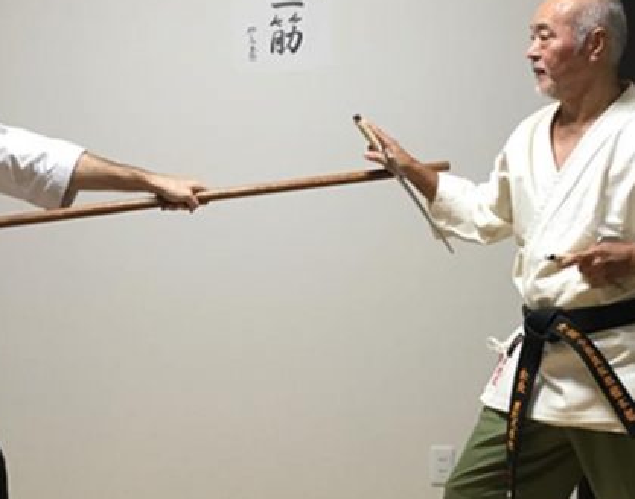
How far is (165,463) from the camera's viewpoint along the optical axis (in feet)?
14.6

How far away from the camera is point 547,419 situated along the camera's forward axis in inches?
122

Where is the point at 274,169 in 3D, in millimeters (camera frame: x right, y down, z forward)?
(-124, -233, 4417)

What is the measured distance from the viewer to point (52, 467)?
14.6ft

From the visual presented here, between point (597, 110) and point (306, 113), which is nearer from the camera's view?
point (597, 110)

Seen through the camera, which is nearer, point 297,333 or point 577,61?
point 577,61

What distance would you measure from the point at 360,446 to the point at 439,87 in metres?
1.07

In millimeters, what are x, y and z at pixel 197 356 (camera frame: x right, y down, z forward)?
(-354, 316, 4441)

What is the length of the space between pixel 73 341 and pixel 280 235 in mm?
688

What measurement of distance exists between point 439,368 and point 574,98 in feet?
4.72

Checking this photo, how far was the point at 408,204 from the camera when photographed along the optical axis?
4.43 meters

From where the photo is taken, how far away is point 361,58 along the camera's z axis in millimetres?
4412

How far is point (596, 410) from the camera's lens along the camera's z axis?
3041 mm

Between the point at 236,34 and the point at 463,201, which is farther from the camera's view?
the point at 236,34

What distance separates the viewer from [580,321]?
10.1 ft

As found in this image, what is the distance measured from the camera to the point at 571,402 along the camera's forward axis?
3.07 metres

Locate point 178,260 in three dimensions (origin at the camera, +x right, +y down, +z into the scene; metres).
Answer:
(-0.41, 0.03, 4.43)

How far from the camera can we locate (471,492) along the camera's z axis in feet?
10.5

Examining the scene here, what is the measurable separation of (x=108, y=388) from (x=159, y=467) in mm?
277

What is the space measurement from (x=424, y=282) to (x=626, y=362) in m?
1.42

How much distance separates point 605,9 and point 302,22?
4.70ft
